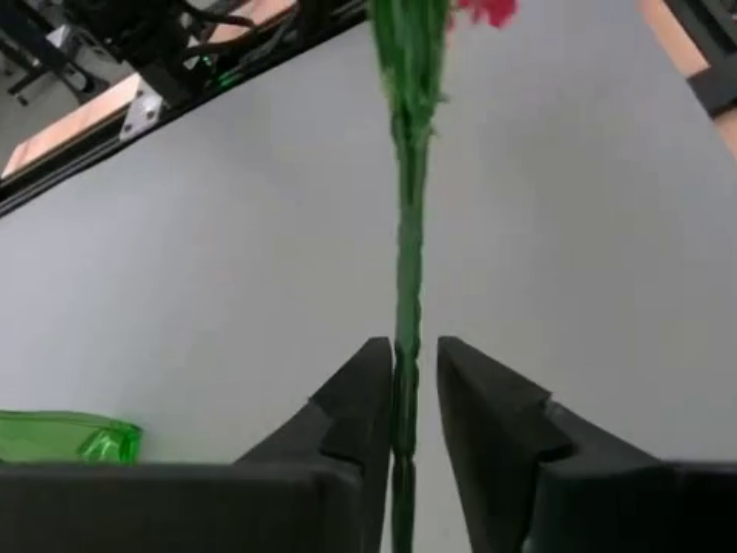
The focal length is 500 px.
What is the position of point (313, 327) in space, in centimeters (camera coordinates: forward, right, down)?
(27.4, -3.0, 2.8)

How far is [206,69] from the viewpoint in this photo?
47.4cm

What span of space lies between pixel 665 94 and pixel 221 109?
353mm

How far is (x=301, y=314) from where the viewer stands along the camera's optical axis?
0.28m

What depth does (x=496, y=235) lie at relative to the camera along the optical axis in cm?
24.5

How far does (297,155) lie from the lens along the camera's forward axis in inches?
14.19

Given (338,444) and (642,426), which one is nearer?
(338,444)

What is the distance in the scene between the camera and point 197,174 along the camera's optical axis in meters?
0.41

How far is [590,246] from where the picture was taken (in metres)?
0.22

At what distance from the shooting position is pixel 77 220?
486 mm

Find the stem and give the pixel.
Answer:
(407, 231)

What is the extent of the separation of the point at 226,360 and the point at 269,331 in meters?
0.03

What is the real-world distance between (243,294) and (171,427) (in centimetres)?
8.9

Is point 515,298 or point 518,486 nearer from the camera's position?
point 518,486

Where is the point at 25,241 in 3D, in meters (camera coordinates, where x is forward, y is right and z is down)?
(0.526, -0.366, -0.037)

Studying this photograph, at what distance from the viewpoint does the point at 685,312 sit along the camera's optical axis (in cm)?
18.7

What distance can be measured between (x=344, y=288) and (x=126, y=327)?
184mm

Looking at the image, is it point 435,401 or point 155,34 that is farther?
point 155,34
